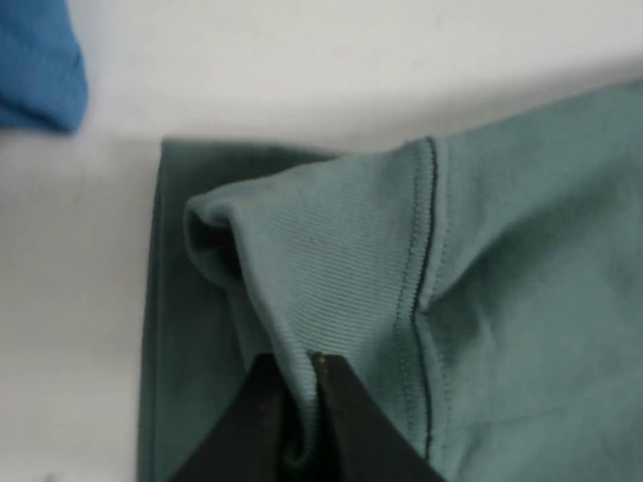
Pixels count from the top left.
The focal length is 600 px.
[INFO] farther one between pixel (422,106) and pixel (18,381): Pixel (422,106)
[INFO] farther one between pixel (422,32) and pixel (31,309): Pixel (422,32)
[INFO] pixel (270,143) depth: 15.2 cm
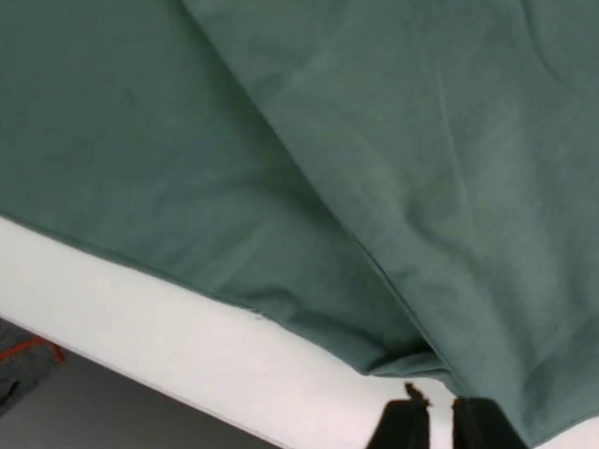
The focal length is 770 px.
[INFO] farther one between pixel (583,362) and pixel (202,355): Pixel (202,355)
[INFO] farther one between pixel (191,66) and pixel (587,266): Pixel (191,66)
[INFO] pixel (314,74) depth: 25.6 cm
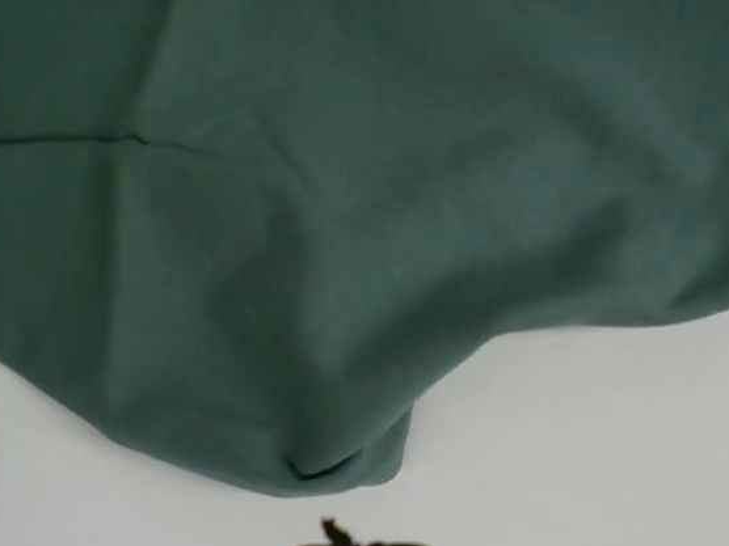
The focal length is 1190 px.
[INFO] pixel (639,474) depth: 26.9 cm
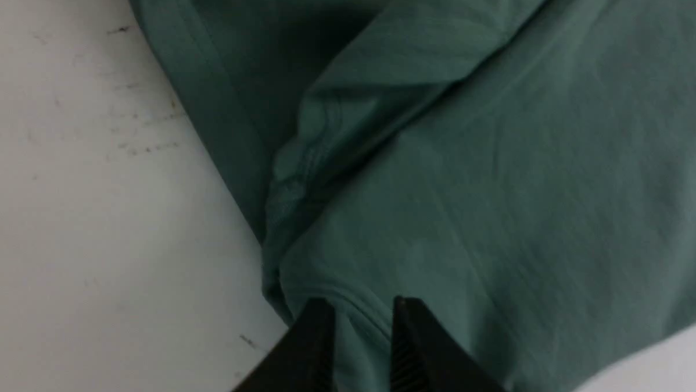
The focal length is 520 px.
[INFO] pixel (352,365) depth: 17.5 cm
